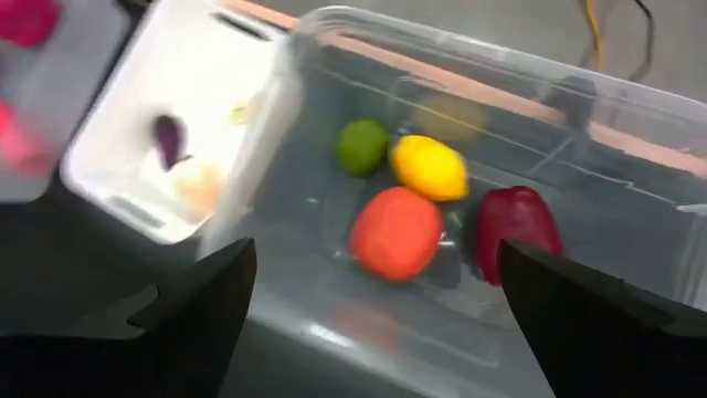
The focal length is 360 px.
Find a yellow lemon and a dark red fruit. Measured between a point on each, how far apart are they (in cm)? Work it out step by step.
Yellow lemon: at (431, 166), depth: about 29.9 cm
Dark red fruit: at (515, 221), depth: about 28.0 cm
Gap in the image plane: about 7.6 cm
Depth gap = 29.9 - 28.0 = 1.9 cm
Total distance = sqrt(gap in the image plane^2 + depth gap^2) = sqrt(7.6^2 + 1.9^2) = 7.8 cm
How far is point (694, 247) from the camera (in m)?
0.30
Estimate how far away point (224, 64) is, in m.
0.36
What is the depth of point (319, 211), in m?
0.36
